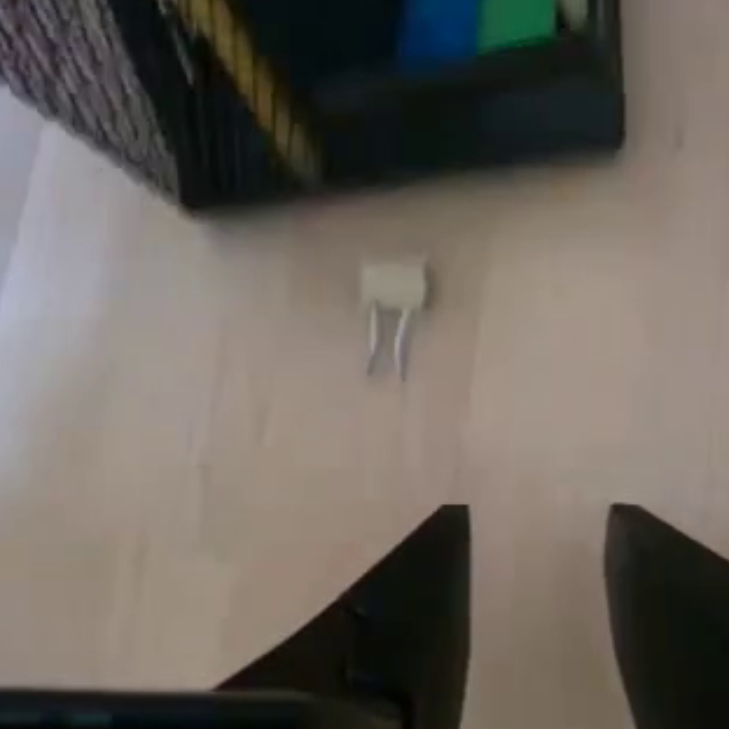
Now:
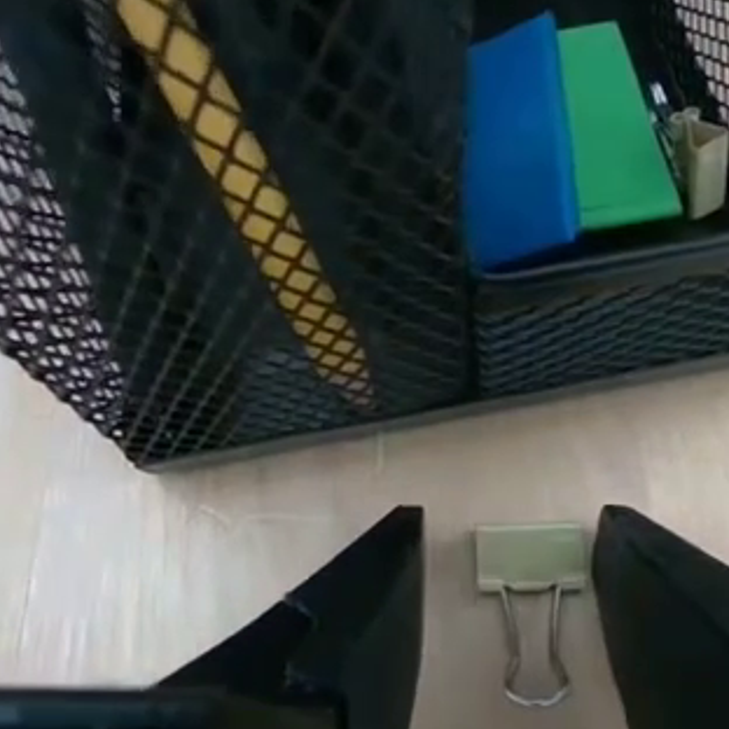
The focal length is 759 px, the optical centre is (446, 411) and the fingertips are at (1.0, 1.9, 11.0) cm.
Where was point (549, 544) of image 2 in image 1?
[406, 279]
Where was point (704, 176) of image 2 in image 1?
out of view
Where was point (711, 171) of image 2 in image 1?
out of view
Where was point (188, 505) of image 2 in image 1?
[212, 239]
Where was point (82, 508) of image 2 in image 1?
[144, 234]
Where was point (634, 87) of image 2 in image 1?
out of view
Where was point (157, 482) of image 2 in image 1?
[195, 222]
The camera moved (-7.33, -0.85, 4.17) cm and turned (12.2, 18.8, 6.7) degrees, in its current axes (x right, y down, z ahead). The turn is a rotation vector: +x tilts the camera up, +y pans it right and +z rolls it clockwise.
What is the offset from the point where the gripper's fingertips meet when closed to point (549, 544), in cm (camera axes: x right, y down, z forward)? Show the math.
In image 1: (406, 279)
Lens distortion: small
With the camera's turn undone = (406, 279) rotated by (-12.2, -18.8, -6.7) degrees = (137, 461)
Disparity in x = 137 − 549 = -412 px
Pixels from centre = 137 − 446 = -309 px
Depth = (focal length × move right − pixels from centre × move ahead) ÷ disparity = (759 × (-7.33) − (-309) × 4.17) ÷ (-412) = (-5563.47 − (-1288.53)) ÷ (-412) = -4274.94 ÷ (-412) = 10.4 cm
Right of the camera = (x − centre x) × depth ÷ focal length = (549 − 446) × 10.4 ÷ 759 = 1.4 cm
Down from the camera = (y − centre y) × depth ÷ focal length = (544 − 411) × 10.4 ÷ 759 = 1.8 cm
Offset = (right, down, depth) − fingertips = (1.4, 1.8, 10.4) − (1.0, 1.9, 11.0) = (0.4, -0.1, -0.6) cm
Between the fingers? yes
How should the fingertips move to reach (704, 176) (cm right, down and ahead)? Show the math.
In image 1: out of view, so can't triangulate
Estimated depth ≈ 11.8 cm
Right of the camera = (x − centre x) × depth ÷ focal length = (704 − 446) × 11.8 ÷ 759 = 4.0 cm
Down from the camera = (y − centre y) × depth ÷ focal length = (176 − 411) × 11.8 ÷ 759 = -3.7 cm
Offset = (right, down, depth) − fingertips = (4.0, -3.7, 11.8) − (1.0, 1.9, 11.0) = (3.0, -5.6, 0.8) cm
Between the fingers? no
